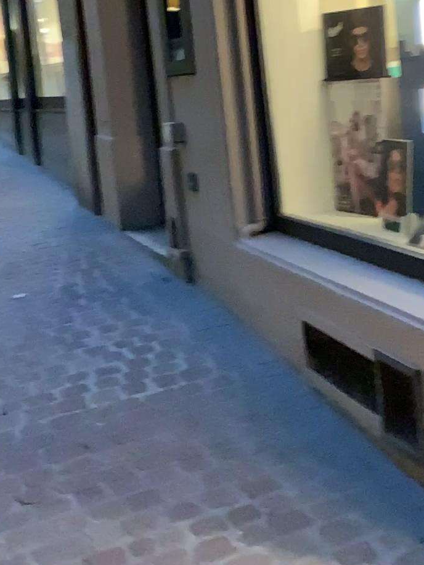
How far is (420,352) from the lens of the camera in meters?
2.38

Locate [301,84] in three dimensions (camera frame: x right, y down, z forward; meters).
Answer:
(0.33, -0.74, 3.61)

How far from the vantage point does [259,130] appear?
362 centimetres

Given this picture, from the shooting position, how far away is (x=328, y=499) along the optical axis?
246 centimetres

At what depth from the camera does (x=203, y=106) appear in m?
3.82

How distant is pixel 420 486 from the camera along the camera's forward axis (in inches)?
96.2

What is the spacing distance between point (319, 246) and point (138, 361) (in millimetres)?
784

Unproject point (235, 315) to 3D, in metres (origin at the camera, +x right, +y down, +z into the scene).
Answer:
(0.09, 0.12, 3.82)

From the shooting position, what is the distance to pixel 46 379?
3464mm

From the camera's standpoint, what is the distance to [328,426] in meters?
2.86

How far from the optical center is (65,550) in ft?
7.86

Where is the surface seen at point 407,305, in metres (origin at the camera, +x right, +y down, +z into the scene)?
(0.49, 0.06, 2.46)

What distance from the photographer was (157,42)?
430 centimetres
